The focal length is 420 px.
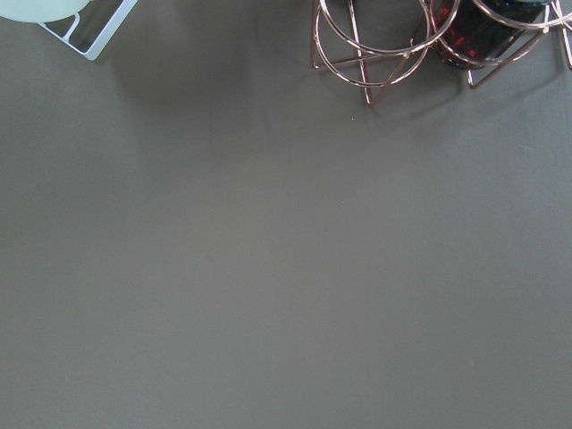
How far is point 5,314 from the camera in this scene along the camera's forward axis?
1.239 ft

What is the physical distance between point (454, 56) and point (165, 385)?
36.8 centimetres

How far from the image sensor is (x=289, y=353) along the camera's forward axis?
36.8 cm

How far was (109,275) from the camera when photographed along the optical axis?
37.5 centimetres

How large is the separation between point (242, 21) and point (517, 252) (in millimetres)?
319

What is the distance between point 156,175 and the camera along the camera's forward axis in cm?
37.5

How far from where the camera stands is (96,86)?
379 millimetres

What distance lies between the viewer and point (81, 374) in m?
0.374

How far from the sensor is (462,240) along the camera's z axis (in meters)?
0.364

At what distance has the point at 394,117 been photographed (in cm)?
36.9

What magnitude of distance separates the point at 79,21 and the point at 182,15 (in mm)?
93

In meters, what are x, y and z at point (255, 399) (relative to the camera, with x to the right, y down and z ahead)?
(-0.028, 0.162, 0.368)

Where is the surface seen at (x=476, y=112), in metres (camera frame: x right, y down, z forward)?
(0.168, -0.093, 0.367)

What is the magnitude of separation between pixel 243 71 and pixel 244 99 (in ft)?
0.083

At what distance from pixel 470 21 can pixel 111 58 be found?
0.989 ft

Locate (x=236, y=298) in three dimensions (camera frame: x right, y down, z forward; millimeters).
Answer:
(-45, 73, 370)

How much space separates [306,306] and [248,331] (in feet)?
0.182

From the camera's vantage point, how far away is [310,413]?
0.366 metres
